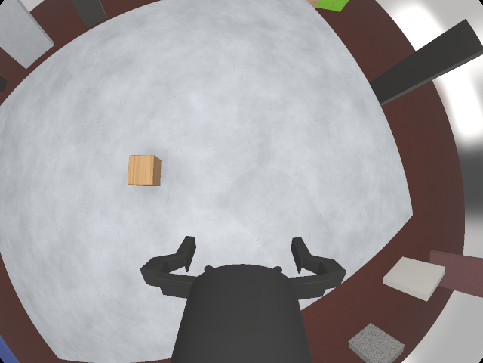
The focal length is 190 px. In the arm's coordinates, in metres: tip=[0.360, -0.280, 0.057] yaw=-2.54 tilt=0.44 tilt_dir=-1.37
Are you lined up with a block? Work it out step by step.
Block: pixel (144, 170)
Going straight down, the gripper lands at: (231, 226)
Gap right in the picture ≈ -0.095 m
Gap up in the picture ≈ 0.060 m
Picture right, in the arm's axes = (cos(yaw), sin(yaw)) = (cos(-2.54), sin(-2.54)) = (-0.824, -0.566)
Picture up, in the arm's axes = (-sin(yaw), cos(yaw)) = (0.566, -0.824)
Move = gap right × picture right + gap up × picture up = -0.095 × (-0.824, -0.566) + 0.060 × (0.566, -0.824) = (0.112, 0.004) m
Target = tip + move = (0.360, -0.280) + (0.112, 0.004) = (0.472, -0.276) m
Length of the move = √(0.112² + 0.004²) = 0.112 m
Lined up (within 0.02 m)? 0.112 ≥ 0.02, so no
